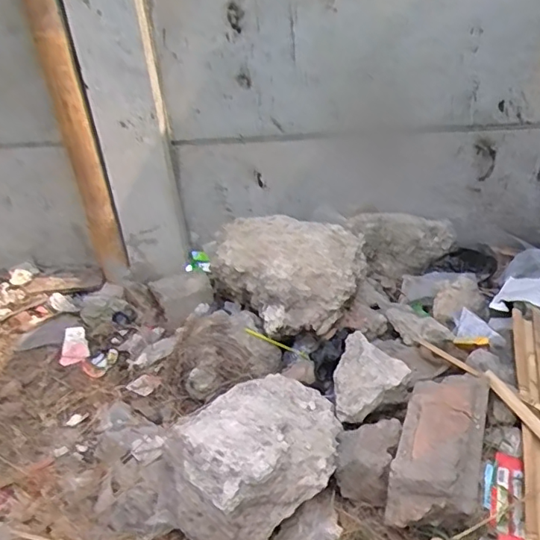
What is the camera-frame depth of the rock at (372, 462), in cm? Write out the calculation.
Edge pixels: (393, 418), (373, 506)
Real span across the view ~ 17.1 cm
Apparent span = sqrt((393 - 373)**2 + (506 - 418)**2) = 90 px
Focal length ~ 550 px
Distance = focal length * real span / apparent span = 550 * 17.1 / 90 = 104.5 cm
